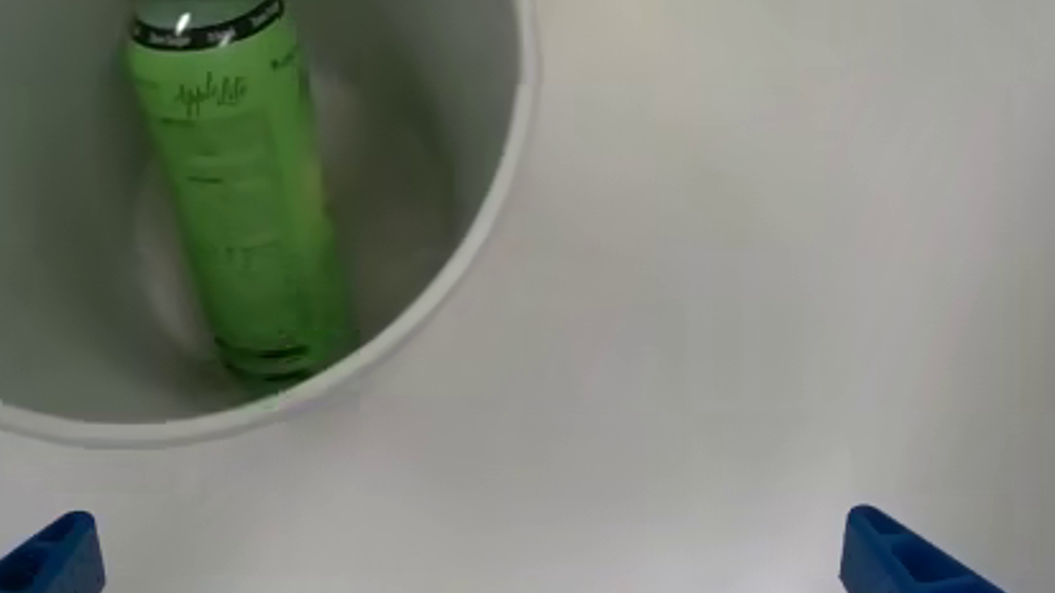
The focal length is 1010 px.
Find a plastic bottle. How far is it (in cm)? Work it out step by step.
Position in the image: (236, 185)
Edge pixels: (157, 154), (312, 111)
Size in pixels = sqrt((312 - 157)^2 + (154 - 111)^2) = 161 px
Actual size ≈ 5.9 cm
Distance = focal length * actual size / size in pixels = 1010 * 5.9 / 161 = 37.0 cm
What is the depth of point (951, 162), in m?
0.502
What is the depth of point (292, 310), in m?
0.407
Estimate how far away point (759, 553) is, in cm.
46.1
